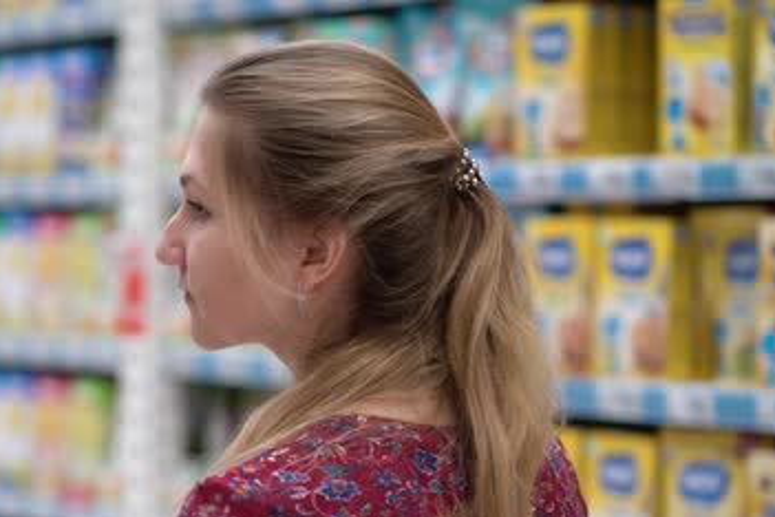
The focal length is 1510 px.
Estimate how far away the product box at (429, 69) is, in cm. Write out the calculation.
Opposite edges: (434, 5), (447, 120)
Real size ≈ 20.2 cm
Size in pixels = √((447 - 434)² + (120 - 5)²) = 116 px
Distance from the camera = focal length × real size / size in pixels = 1510 × 20.2 / 116 = 262.9 cm
